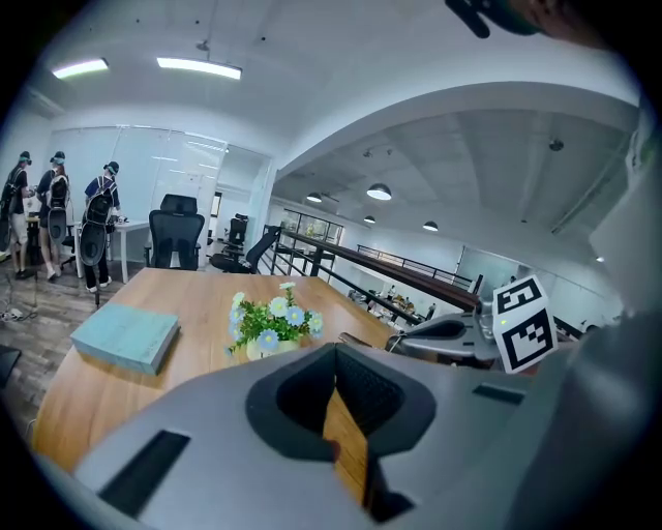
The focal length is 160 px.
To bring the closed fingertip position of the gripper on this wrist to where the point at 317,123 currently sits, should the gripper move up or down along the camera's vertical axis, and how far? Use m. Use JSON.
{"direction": "up", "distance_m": 1.970}

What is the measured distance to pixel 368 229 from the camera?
5813 mm

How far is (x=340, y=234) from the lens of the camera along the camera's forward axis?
591.1 centimetres

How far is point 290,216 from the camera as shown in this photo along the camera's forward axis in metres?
5.50

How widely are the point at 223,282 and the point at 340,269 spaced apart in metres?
6.06

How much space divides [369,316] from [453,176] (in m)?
3.82

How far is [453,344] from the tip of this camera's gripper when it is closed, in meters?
0.15

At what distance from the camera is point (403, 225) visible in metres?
4.97

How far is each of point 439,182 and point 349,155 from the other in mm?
2238

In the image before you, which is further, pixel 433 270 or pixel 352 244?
pixel 352 244

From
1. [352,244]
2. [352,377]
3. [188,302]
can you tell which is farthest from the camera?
[352,244]

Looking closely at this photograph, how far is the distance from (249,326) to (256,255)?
1.85 metres

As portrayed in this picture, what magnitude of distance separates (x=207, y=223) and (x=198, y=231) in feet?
4.89

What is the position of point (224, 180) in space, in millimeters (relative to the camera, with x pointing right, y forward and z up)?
(-2845, 3441, 2299)

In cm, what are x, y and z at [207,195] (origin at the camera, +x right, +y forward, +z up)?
(-207.3, 209.9, 119.0)

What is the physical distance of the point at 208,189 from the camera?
2.08m

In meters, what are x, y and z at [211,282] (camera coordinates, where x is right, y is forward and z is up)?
(-0.487, 0.548, -0.068)

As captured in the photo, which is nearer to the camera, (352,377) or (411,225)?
(352,377)

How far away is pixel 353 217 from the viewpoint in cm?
552.0

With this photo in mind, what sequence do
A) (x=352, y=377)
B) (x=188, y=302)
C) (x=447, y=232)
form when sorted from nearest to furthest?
1. (x=352, y=377)
2. (x=188, y=302)
3. (x=447, y=232)

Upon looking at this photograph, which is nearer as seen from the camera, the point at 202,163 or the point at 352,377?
the point at 352,377

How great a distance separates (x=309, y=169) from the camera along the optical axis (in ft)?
14.34

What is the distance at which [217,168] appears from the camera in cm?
205.6

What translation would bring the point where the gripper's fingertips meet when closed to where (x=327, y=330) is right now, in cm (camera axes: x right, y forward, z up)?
(-1.7, 36.1, -15.4)

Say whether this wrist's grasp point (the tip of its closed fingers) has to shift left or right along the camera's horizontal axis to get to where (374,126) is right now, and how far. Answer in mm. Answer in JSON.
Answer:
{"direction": "right", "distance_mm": 374}

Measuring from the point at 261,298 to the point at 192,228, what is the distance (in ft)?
3.82

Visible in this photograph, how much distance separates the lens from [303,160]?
207.2 centimetres
